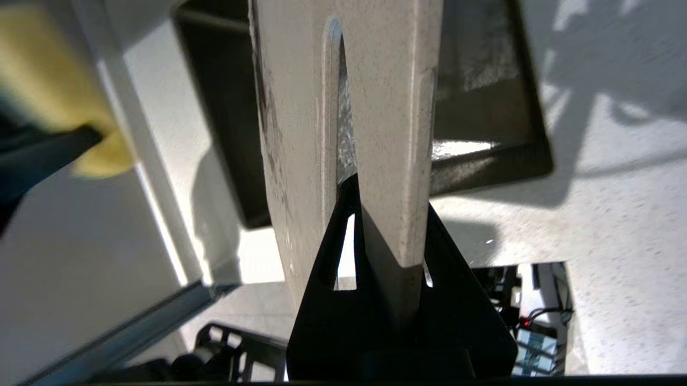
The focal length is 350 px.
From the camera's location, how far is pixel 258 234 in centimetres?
61.4

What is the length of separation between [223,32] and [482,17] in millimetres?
461

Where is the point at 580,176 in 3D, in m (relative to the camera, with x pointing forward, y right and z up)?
(0.368, 0.252, 0.020)

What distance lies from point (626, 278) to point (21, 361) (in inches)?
33.94

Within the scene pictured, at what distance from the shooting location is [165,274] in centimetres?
69.6

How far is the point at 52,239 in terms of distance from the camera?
0.580 metres

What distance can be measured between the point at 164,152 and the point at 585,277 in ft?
2.416

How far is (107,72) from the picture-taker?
669mm

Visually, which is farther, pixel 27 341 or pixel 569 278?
pixel 27 341

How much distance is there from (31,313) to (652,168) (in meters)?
0.873

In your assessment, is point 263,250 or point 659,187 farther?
point 263,250

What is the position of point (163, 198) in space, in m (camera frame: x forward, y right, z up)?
(0.692, -0.368, -0.007)

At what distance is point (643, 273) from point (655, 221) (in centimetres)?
5.9

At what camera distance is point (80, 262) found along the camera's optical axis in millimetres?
605

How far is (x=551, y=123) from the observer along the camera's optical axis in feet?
1.212

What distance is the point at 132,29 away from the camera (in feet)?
2.156

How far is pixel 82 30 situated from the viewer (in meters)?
0.657

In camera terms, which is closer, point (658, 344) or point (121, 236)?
point (658, 344)

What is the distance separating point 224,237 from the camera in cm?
66.2

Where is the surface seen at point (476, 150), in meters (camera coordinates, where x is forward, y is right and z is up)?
(0.422, 0.160, 0.055)

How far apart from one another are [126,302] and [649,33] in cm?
85.7
